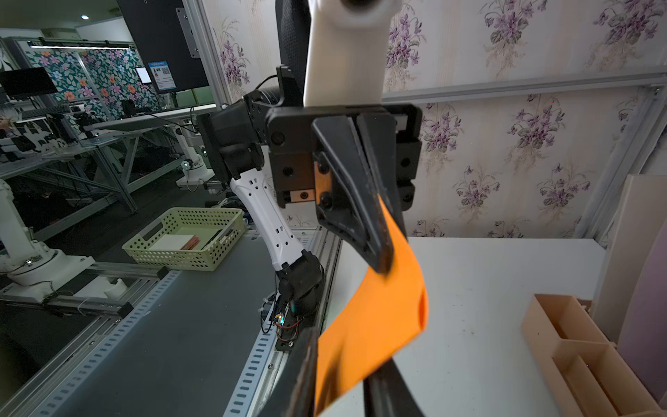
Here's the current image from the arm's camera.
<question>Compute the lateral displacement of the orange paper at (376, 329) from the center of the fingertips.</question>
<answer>1.3cm right, roughly.</answer>
